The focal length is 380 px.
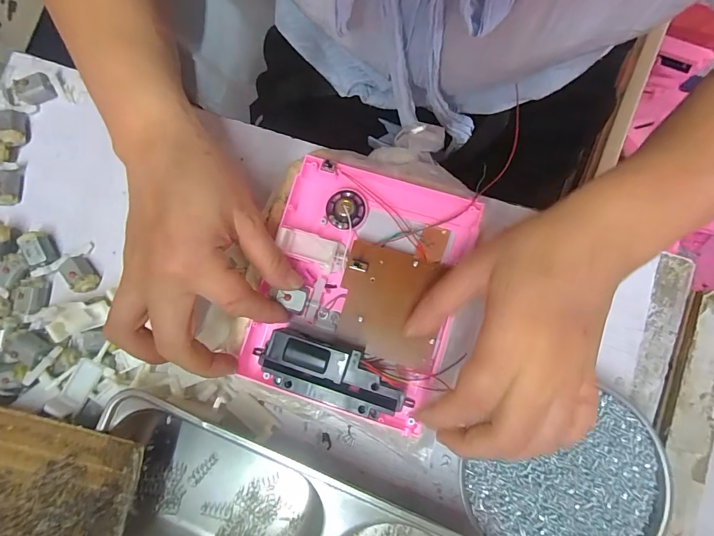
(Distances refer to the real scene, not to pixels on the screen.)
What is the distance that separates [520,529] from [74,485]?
0.986 feet

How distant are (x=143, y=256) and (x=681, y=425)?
369 millimetres

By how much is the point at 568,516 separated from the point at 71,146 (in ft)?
1.60

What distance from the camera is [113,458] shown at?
250 mm

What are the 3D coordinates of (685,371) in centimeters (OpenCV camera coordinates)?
(23.7, 7.5, 27.5)

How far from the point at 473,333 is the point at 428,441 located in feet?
0.26

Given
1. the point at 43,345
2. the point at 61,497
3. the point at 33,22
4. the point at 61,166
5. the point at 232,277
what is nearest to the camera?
the point at 232,277

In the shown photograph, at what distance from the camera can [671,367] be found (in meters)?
0.28

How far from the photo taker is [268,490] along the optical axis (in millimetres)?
282

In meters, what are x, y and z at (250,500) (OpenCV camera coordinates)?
(-0.079, 0.172, 0.283)

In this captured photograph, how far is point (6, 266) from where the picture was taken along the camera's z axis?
0.31m

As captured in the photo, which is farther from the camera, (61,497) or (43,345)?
(43,345)

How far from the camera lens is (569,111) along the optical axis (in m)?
0.40

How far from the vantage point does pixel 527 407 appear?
0.19 meters

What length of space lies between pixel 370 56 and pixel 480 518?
0.33m

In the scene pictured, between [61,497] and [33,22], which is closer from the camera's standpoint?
[61,497]

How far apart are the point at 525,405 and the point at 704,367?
184mm

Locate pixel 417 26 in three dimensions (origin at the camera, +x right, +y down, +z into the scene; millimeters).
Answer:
(37, -146, 231)

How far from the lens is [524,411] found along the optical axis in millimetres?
191

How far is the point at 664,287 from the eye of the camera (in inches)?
11.54

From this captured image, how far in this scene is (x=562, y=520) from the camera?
0.862 feet

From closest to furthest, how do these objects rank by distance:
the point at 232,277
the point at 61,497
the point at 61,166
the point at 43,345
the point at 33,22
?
the point at 232,277 → the point at 61,497 → the point at 43,345 → the point at 61,166 → the point at 33,22
